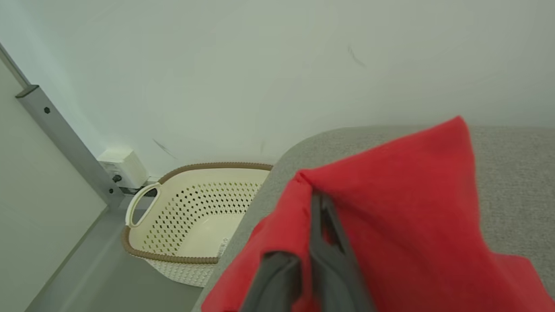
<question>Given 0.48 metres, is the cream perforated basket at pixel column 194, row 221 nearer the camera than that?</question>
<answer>no</answer>
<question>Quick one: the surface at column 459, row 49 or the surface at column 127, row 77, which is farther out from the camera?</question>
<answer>surface at column 127, row 77</answer>
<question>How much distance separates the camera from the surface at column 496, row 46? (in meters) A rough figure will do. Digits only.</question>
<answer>0.34</answer>
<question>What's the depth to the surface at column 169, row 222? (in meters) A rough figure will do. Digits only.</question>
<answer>0.64</answer>
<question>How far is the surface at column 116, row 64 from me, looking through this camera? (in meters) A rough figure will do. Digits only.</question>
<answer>0.53</answer>
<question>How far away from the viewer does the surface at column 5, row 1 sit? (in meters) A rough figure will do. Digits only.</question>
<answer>0.52</answer>
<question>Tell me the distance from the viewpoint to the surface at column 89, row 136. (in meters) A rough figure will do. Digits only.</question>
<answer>0.65</answer>
